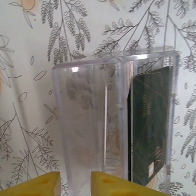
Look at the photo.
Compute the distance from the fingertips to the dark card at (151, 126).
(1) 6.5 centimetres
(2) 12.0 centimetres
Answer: (1) 6.5 centimetres
